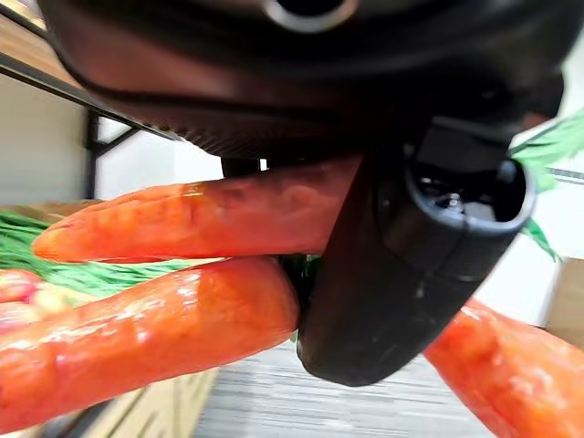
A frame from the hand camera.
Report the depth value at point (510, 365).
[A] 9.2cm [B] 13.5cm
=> [A]
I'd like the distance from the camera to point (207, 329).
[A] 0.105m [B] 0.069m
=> [B]
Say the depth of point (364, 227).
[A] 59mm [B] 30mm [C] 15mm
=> [A]
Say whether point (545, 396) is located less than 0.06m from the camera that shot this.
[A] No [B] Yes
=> [A]
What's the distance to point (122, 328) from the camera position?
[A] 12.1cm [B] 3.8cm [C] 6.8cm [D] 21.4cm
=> [C]
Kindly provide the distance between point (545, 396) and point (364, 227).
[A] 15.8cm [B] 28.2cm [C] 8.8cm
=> [C]
